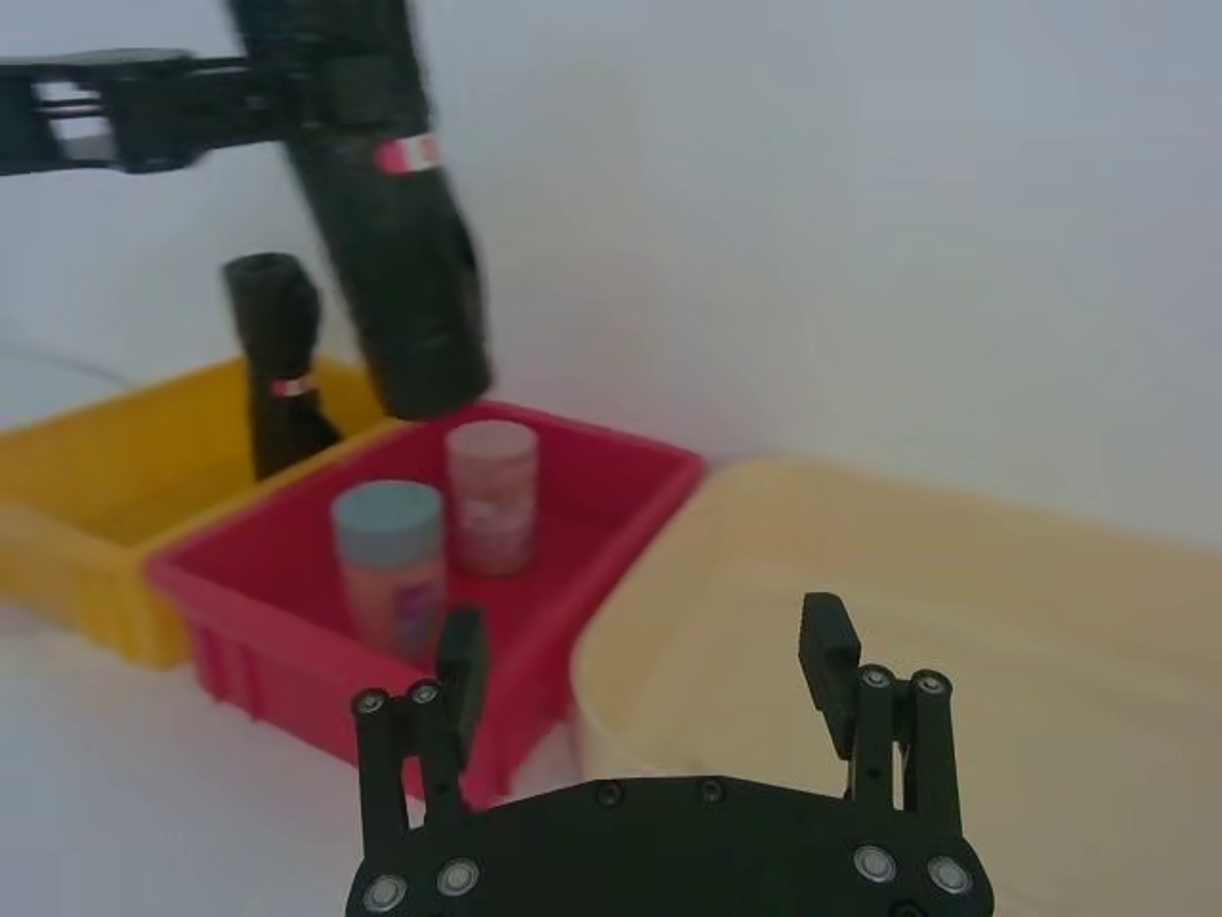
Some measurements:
The physical width of the pink-lidded jar at x=489, y=453 comes out to 46 mm.
Looking through the camera, the pink-lidded jar at x=489, y=453 is about 404 mm away.
From one end to the other, the pink-lidded jar at x=489, y=453 is roughly 89 mm.
